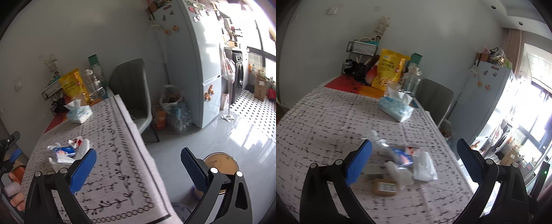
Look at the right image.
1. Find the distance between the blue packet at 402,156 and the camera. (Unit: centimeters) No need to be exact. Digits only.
24
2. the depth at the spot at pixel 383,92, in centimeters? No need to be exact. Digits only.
67
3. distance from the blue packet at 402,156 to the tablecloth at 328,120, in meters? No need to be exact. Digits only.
0.27
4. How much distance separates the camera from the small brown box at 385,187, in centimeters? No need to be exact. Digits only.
16
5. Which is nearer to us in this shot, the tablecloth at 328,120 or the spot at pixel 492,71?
tablecloth at 328,120
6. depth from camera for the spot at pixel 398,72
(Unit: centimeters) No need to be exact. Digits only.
71
